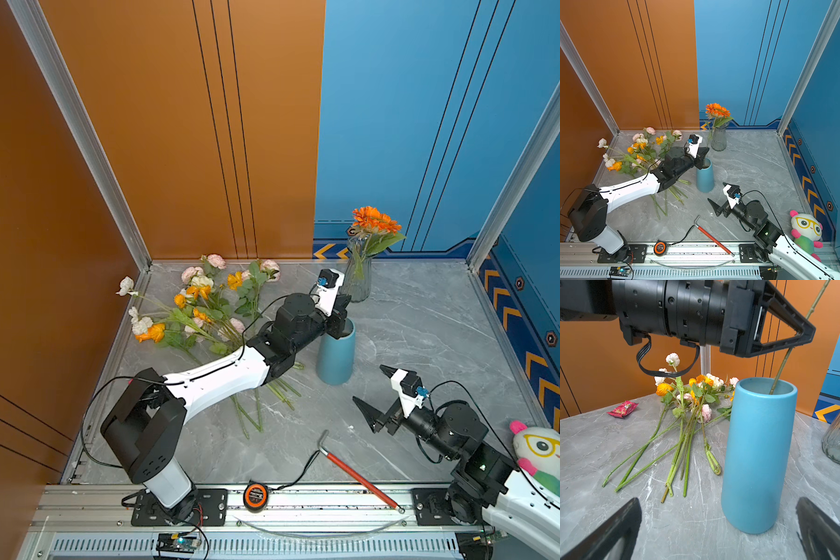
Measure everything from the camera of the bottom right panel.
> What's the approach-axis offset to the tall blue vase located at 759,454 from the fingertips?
Roughly 83 millimetres.
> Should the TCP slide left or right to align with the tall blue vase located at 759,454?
Right, no doubt.
